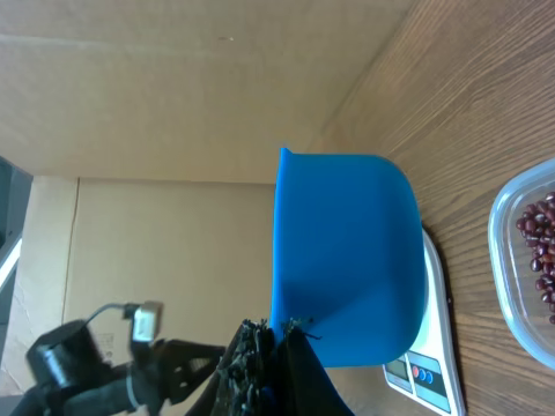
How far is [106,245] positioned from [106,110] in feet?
1.71

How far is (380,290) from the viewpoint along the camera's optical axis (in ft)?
0.34

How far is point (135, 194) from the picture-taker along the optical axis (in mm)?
1118

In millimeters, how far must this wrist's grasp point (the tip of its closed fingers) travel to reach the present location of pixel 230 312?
1131

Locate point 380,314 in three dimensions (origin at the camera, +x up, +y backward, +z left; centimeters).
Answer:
(-2.9, -10.3, -2.8)

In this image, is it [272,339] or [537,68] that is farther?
[537,68]

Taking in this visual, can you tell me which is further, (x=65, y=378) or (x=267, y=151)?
(x=267, y=151)

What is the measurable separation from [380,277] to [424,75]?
0.41 m

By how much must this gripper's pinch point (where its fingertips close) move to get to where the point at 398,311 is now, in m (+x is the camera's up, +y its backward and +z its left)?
(0.006, -0.009, -0.033)

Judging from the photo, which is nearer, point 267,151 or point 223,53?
point 223,53

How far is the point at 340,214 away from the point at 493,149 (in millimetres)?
300

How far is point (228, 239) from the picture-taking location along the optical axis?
3.899 feet

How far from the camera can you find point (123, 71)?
22.72 inches

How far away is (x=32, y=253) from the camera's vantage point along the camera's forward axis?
3.433ft

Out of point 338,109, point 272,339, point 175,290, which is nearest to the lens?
point 272,339

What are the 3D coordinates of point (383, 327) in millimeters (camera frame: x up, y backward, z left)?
(-33, -104, -29)

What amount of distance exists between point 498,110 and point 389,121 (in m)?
0.20

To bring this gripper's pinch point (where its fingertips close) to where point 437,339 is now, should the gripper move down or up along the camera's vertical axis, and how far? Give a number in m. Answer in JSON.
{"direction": "down", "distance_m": 0.104}

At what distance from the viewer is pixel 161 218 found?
1.13 metres

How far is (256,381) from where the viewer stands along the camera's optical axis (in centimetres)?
6.4

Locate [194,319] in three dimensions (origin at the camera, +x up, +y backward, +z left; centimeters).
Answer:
(-34.0, -114.6, 25.2)

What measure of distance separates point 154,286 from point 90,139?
492 mm

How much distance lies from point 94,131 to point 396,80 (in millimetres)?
605

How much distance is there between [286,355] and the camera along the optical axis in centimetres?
7.4

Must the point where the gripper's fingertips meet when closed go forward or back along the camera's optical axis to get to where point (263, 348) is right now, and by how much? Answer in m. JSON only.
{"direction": "back", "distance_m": 0.018}

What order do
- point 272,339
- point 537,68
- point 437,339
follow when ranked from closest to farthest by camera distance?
point 272,339 → point 537,68 → point 437,339

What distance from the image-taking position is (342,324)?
0.10m
